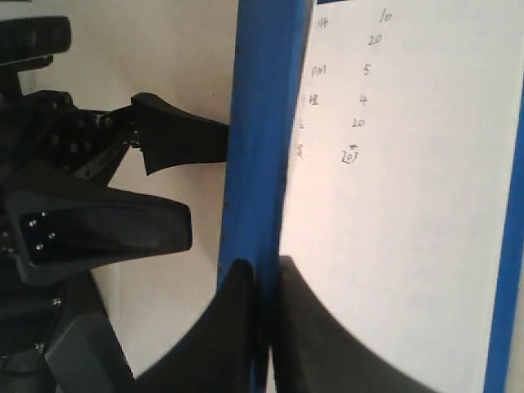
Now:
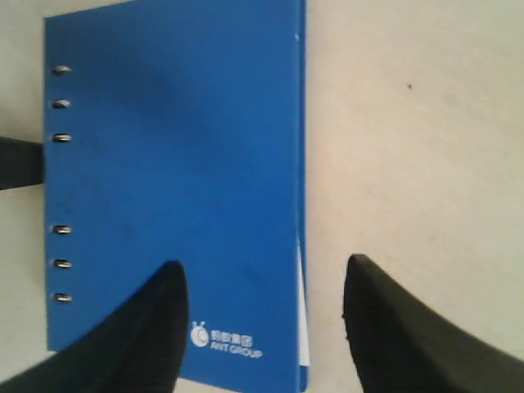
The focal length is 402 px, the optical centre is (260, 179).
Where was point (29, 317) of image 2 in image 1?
[191, 281]
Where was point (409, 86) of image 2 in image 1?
out of view
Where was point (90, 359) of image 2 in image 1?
on the gripper
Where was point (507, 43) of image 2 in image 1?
out of view
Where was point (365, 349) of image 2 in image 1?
on the gripper
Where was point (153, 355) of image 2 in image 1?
on the gripper
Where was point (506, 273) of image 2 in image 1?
out of view
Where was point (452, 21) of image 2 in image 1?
out of view
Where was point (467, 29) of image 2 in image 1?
out of view
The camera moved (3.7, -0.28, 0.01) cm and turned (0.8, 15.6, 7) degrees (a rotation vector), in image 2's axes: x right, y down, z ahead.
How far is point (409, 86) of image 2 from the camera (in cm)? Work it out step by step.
Match in image 1: out of view, so can't triangulate
Depth ≈ 16.3 cm
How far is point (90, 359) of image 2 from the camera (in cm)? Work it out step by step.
Match in image 1: it moves with the camera, so can't triangulate
Depth ≈ 7.1 cm
